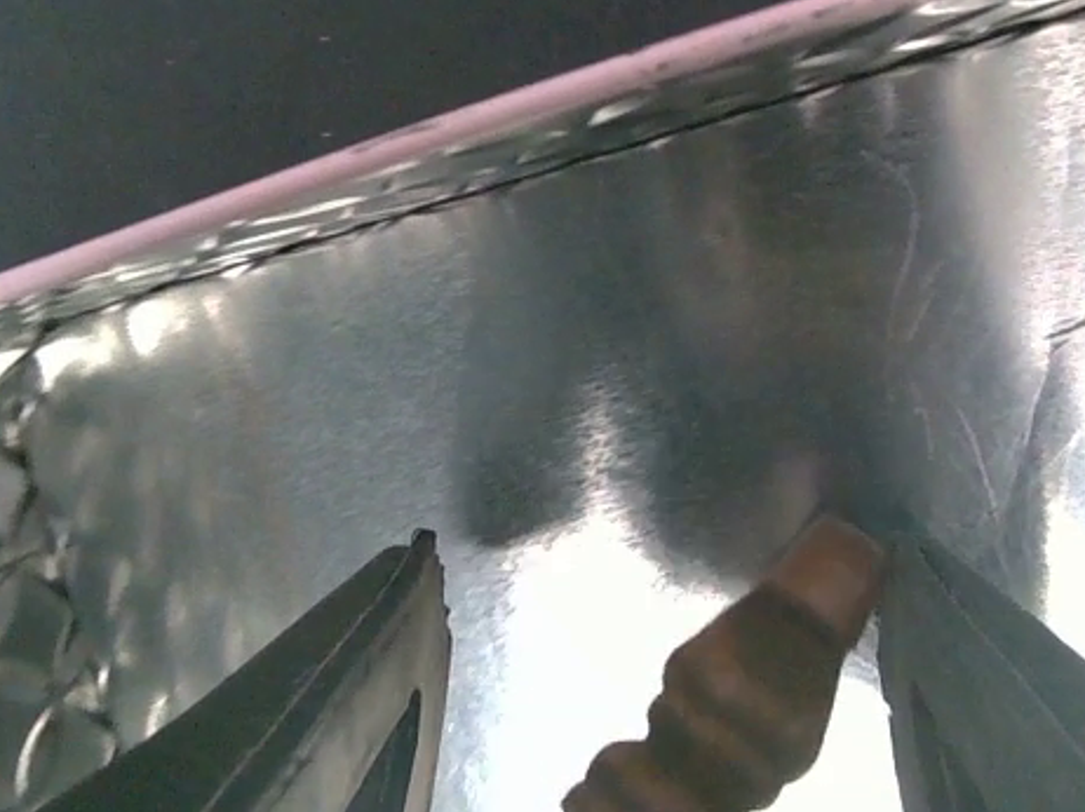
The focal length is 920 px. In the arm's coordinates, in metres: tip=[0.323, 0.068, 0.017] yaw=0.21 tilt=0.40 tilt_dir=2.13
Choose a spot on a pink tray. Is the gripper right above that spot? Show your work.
Pink tray: pixel (600, 97)
Spot straight below the gripper: (674, 559)
Offset right in the picture ≈ 0.001 m
Offset up in the picture ≈ 0.048 m
Picture right, in the arm's axes = (cos(yaw), sin(yaw)) = (cos(0.21), sin(0.21)) = (0.978, 0.208)
Picture up, in the arm's axes = (-sin(yaw), cos(yaw)) = (-0.208, 0.978)
Move = offset right × picture right + offset up × picture up = 0.001 × (0.978, 0.208) + 0.048 × (-0.208, 0.978) = (-0.009, 0.047) m
New position = tip + move = (0.323, 0.068) + (-0.009, 0.047) = (0.314, 0.115) m
Length of the move = √((-0.009)² + 0.047²) = 0.048 m
Lined up (within 0.02 m)? 0.048 ≥ 0.02, so no
